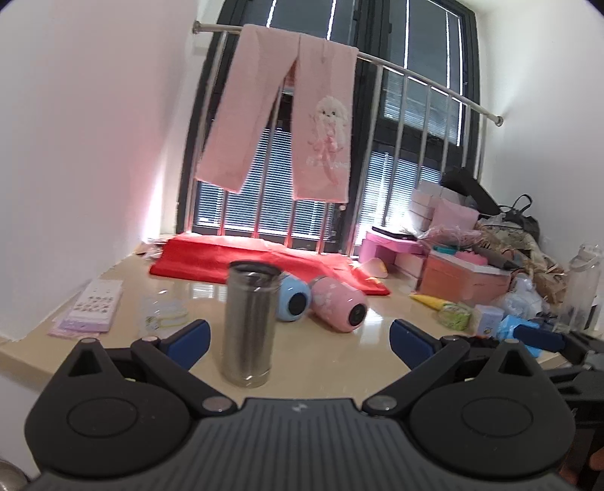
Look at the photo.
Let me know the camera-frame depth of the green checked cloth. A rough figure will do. I don't see any green checked cloth in this image.
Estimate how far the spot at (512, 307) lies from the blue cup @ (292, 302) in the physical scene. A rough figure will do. 24 in
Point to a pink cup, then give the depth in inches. (339, 308), 19 in
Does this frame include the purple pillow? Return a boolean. False
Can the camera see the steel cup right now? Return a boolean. True
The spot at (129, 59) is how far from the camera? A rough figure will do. 17 in
